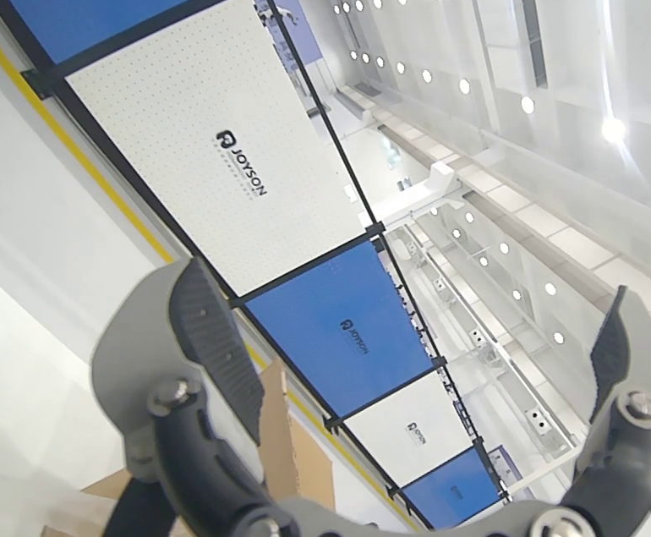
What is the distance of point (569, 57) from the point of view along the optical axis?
526.3 centimetres

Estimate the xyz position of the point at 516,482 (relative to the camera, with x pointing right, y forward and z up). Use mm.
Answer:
(3064, 6041, -3522)

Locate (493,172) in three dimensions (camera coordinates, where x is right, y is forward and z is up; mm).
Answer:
(3471, 7955, 2034)

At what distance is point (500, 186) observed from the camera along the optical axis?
25.784 ft

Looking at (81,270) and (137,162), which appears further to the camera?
(137,162)

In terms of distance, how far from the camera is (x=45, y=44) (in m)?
2.014

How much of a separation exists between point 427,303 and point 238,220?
6.017 m

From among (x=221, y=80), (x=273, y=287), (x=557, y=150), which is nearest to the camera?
(x=221, y=80)

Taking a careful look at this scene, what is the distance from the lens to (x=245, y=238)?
2.617m

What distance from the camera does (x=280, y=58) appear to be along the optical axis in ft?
7.074

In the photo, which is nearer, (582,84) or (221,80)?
(221,80)

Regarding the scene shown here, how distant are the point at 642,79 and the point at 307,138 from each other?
16.623ft

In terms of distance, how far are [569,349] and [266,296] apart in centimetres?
657.9

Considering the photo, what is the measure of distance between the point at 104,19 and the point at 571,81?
6.018m

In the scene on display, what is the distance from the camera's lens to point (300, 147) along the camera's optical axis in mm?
2391

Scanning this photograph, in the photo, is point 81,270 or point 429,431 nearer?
point 81,270

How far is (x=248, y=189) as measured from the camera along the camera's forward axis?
2475mm

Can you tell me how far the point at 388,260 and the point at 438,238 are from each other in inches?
246.28

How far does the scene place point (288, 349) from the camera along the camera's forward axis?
3.101 meters

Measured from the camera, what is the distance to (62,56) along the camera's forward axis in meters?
2.045

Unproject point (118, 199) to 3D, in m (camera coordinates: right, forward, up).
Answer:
(-1.031, 2.270, 0.352)

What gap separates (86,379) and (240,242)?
6.876 feet

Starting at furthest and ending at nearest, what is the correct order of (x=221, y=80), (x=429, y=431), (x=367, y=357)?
(x=429, y=431)
(x=367, y=357)
(x=221, y=80)
